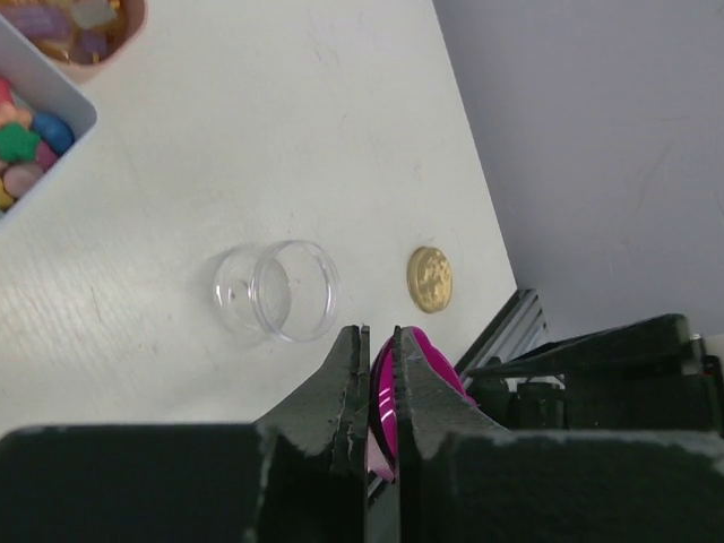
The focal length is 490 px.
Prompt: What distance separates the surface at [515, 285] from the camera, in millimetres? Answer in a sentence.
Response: The z-distance from the camera to the surface at [515, 285] is 835 mm.

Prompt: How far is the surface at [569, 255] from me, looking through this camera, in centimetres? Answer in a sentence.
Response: Looking through the camera, the surface at [569, 255] is about 83 cm away.

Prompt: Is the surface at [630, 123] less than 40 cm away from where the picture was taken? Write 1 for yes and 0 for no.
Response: 0

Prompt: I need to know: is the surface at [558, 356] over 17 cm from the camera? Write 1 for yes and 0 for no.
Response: 1

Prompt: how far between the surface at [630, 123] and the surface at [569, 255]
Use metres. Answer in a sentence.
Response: The surface at [630, 123] and the surface at [569, 255] sit about 0.23 m from each other.

